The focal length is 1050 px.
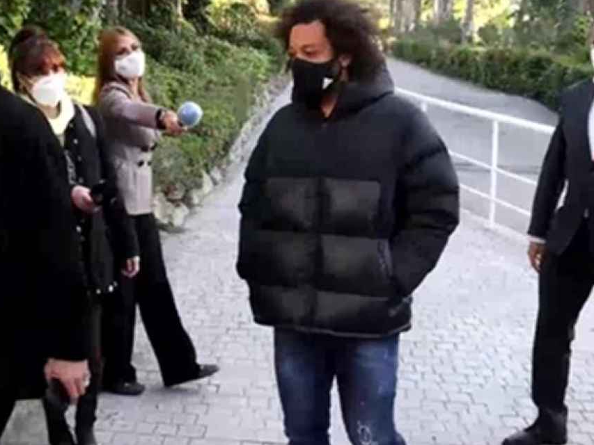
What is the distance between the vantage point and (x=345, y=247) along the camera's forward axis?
3210 mm

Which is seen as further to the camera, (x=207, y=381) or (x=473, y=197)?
(x=473, y=197)

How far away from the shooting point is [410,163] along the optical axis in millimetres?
3214

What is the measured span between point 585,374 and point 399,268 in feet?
10.1

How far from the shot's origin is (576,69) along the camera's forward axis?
87.0ft

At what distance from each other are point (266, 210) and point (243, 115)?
44.4 ft

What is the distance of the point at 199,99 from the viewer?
13.4 meters

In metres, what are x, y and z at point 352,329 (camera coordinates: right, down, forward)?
(0.17, 0.33, 3.24)

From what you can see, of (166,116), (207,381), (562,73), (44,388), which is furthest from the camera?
(562,73)

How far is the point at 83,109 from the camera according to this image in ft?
14.2

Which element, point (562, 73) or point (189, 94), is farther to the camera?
point (562, 73)

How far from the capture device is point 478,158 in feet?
54.9

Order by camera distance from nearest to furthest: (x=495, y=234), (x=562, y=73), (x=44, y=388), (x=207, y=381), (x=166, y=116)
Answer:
(x=44, y=388)
(x=166, y=116)
(x=207, y=381)
(x=495, y=234)
(x=562, y=73)

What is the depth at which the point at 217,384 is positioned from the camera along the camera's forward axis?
5.56 m

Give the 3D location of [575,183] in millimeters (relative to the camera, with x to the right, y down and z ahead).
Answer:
(1108, -154, 4330)

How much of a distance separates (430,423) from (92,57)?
340 inches

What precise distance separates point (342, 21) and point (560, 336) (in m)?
1.98

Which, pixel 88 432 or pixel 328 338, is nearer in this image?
pixel 328 338

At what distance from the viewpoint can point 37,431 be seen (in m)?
4.68

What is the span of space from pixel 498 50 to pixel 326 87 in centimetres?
3369

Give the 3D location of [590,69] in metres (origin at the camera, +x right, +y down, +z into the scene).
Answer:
(6.62, -3.47, 24.63)

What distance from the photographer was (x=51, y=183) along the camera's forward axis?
278cm

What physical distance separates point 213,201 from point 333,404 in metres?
6.50
